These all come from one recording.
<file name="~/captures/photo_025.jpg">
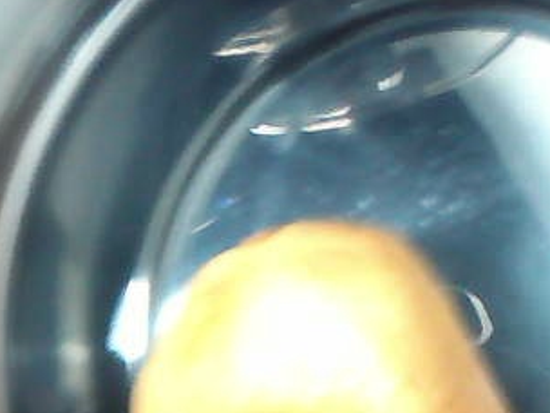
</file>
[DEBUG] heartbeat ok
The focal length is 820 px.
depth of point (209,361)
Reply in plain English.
In this image, the depth of point (209,361) is roughly 106 mm.
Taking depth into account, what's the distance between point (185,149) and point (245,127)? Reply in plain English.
The distance from point (185,149) to point (245,127) is 13 mm.
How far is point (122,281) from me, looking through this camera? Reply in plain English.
The picture puts point (122,281) at a depth of 171 mm.
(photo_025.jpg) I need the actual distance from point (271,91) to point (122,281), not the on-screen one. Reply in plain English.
The real-world distance between point (271,91) and point (122,281) is approximately 50 mm.
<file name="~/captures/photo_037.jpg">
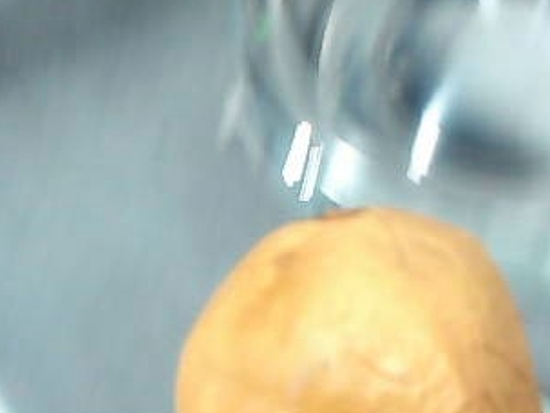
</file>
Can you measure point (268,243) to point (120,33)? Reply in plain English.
Straight-line distance, point (268,243) to point (120,33): 421 mm.
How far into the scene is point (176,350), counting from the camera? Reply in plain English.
The distance from the camera to point (176,350) is 448 mm.
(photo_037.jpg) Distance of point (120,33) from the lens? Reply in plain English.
The camera is separated from point (120,33) by 510 mm.
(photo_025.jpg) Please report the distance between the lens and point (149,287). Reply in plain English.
From the lens, point (149,287) is about 174 mm away.
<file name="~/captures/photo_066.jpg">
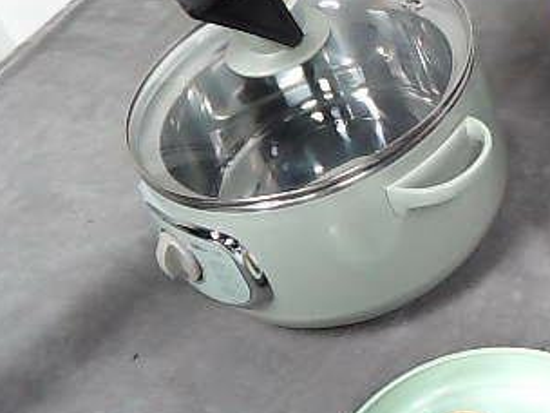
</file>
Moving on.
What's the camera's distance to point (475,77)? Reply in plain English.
Measured from the camera, point (475,77) is 501 mm away.
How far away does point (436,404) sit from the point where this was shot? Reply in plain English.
The camera is separated from point (436,404) by 481 mm.
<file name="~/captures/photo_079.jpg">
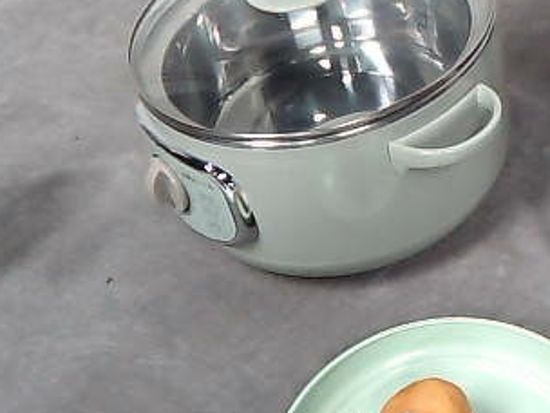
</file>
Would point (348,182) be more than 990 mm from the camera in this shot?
nope
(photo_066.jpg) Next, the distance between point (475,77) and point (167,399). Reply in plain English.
A straight line from point (475,77) to point (167,399) would be 302 mm long.
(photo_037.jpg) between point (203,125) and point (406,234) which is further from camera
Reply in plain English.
Of the two, point (203,125) and point (406,234), the farther is point (203,125).
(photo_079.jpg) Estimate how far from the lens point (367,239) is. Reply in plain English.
Point (367,239) is at a depth of 506 mm.
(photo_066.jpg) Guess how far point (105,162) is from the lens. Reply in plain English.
Point (105,162) is at a depth of 812 mm.
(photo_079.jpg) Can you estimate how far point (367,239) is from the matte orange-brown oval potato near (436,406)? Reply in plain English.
Straight-line distance, the matte orange-brown oval potato near (436,406) to point (367,239): 127 mm.
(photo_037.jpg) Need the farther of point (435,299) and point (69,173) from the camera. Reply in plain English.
Measured from the camera, the farther of point (435,299) and point (69,173) is point (69,173).
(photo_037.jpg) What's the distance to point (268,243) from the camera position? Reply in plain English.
From the lens, point (268,243) is about 113 mm away.
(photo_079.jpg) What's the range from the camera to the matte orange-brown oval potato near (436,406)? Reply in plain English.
By my estimate, the matte orange-brown oval potato near (436,406) is 413 mm from the camera.
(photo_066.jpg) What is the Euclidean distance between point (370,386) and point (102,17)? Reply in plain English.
Between point (370,386) and point (102,17), the distance is 671 mm.
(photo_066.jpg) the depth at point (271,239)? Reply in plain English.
The camera is separated from point (271,239) by 486 mm.
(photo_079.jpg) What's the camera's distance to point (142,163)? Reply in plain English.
The distance from the camera to point (142,163) comes out to 696 mm.
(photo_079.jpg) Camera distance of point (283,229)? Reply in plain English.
Looking through the camera, point (283,229) is about 505 mm away.
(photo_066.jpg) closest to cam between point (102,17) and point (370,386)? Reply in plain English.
Looking at point (102,17) and point (370,386), the camera sits closer to point (370,386).
